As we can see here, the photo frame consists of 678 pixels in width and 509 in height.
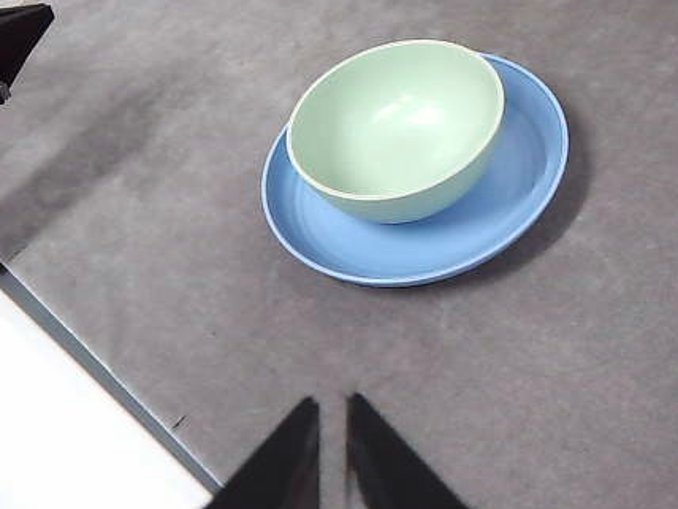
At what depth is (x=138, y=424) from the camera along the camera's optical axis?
423 mm

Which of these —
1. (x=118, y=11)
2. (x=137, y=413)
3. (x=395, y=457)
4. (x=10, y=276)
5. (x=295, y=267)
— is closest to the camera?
(x=395, y=457)

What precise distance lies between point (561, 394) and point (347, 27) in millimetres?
360

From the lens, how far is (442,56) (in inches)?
18.06

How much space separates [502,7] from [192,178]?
0.895ft

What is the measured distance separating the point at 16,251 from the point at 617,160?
0.431 meters

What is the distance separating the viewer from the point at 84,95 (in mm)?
637

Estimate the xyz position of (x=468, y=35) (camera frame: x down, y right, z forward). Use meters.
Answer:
(-0.167, 0.099, 0.547)

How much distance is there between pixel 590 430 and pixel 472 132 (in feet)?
0.634

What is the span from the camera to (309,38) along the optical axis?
1.960 feet

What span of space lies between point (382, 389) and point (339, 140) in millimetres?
174

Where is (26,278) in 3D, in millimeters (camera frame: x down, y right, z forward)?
(17, -229, 522)

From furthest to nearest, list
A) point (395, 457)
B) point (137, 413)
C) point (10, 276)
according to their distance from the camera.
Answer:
1. point (10, 276)
2. point (137, 413)
3. point (395, 457)

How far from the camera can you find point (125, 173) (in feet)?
1.842

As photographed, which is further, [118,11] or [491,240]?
[118,11]

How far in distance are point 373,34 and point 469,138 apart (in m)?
0.173

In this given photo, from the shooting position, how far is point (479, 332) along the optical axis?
0.399 m

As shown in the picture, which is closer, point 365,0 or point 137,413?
point 137,413

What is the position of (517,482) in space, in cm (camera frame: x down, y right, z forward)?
(11.0, 8.6, 34.8)

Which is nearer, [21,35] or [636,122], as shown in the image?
[636,122]

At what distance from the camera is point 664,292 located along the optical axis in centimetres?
38.3

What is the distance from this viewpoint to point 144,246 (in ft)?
1.672

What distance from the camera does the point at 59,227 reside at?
545mm
